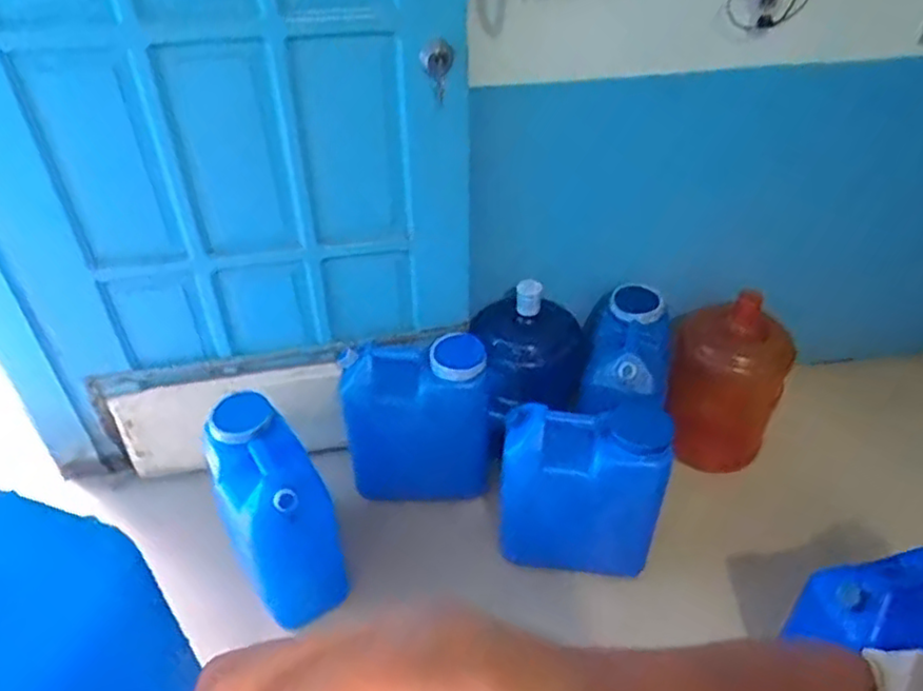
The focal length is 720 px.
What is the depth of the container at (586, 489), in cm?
148.5
